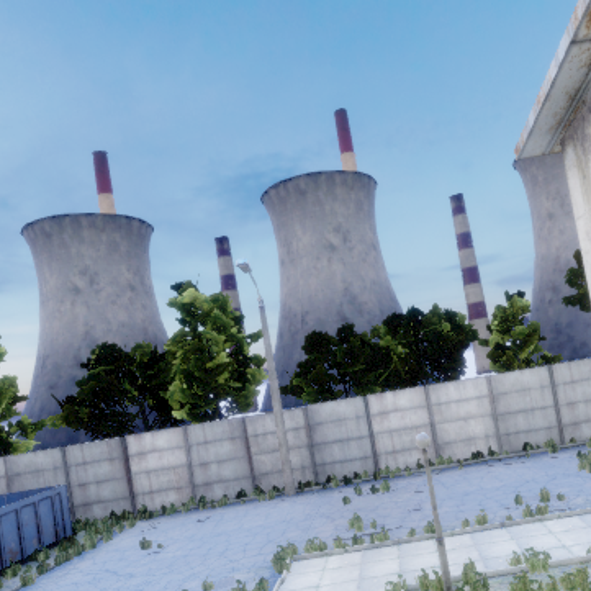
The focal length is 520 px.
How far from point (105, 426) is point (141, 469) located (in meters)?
5.55

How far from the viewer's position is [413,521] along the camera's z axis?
1560 cm

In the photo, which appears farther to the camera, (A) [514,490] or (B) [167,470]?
(B) [167,470]

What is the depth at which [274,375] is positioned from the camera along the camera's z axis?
2374 cm

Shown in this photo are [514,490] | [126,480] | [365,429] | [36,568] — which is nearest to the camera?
[514,490]

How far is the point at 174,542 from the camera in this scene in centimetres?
1897

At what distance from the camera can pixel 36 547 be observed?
20.9 m

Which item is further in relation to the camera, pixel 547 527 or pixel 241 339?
pixel 241 339

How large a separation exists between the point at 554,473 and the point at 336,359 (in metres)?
12.9

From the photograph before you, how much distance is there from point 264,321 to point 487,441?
38.3 feet

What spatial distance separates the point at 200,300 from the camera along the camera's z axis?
28378 millimetres

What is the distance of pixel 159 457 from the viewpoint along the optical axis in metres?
25.5

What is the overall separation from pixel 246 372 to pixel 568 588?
20227 mm

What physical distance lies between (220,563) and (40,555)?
339 inches

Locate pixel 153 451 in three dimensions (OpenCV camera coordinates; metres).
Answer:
(-6.55, 7.51, 25.61)

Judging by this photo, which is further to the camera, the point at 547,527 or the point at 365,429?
the point at 365,429

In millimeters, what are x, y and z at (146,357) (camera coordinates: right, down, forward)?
(-8836, 4025, 33696)

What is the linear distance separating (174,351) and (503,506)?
1816cm

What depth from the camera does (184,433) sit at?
25.4 metres

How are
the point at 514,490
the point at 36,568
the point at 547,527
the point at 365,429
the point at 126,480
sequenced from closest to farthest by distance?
the point at 547,527
the point at 514,490
the point at 36,568
the point at 365,429
the point at 126,480

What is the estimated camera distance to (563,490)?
50.8 feet

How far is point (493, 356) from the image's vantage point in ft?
89.4

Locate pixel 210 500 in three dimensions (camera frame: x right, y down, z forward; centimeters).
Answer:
(-385, 973, 2479)
